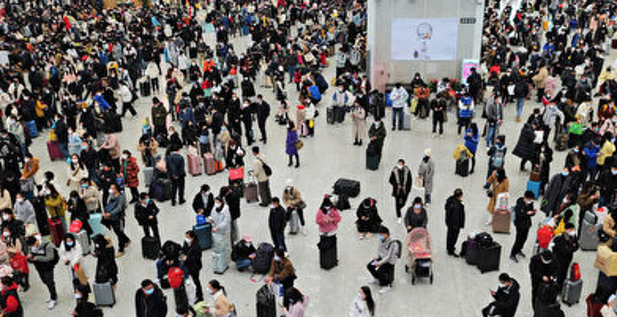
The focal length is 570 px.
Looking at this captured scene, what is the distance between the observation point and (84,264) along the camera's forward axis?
32.0 feet

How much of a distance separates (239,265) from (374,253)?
7.47 ft

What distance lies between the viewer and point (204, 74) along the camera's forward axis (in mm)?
16313

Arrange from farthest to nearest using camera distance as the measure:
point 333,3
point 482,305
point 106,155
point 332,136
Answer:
point 333,3 > point 332,136 > point 106,155 > point 482,305

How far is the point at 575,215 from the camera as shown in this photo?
29.2ft

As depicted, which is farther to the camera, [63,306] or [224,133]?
[224,133]

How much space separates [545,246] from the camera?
27.3 ft

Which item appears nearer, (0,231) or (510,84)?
(0,231)

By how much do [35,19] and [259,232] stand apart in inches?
788

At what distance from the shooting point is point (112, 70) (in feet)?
55.7

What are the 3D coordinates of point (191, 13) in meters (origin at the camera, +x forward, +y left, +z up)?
(28.49, 5.90, 7.36)

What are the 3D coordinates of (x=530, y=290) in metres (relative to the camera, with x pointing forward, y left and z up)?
(8.59, -3.34, -1.98)

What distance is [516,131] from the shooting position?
14.7 metres

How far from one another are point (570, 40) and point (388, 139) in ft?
44.9

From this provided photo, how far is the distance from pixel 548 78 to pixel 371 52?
202 inches

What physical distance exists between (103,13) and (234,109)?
54.3ft

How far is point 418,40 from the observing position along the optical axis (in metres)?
16.8

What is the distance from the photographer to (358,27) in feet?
75.6

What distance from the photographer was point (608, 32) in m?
22.4

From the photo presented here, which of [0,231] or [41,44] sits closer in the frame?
[0,231]

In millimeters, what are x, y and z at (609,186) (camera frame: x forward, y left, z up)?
(9854, -5242, -486)

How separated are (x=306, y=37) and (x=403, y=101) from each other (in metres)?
7.61

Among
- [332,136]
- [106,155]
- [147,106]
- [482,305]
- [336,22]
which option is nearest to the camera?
[482,305]
